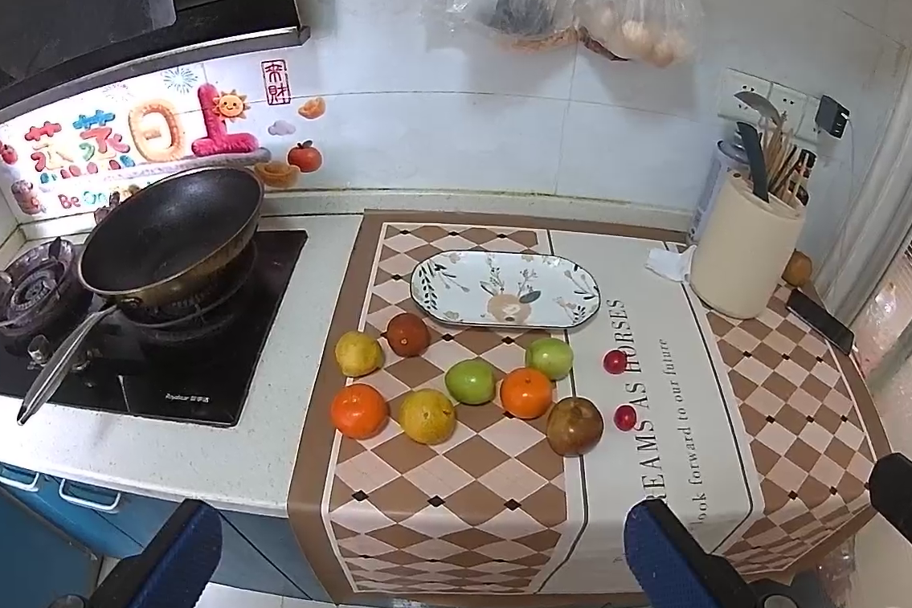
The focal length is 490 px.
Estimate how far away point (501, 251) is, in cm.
80.1
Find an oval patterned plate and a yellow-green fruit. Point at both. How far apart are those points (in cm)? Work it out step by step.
Oval patterned plate: pixel (506, 290), depth ~ 72.7 cm
Yellow-green fruit: pixel (426, 416), depth ~ 54.0 cm
Offset across the image ~ 20.6 cm
Depth offset = 72.7 - 54.0 = 18.7 cm
Total distance = sqrt(offset across the image**2 + depth offset**2) = sqrt(20.6**2 + 18.7**2) = 27.8 cm
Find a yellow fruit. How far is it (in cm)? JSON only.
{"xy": [357, 352], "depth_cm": 60.6}
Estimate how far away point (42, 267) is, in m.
0.79
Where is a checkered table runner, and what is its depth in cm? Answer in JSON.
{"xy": [450, 504], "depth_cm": 52.3}
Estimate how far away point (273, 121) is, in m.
0.75
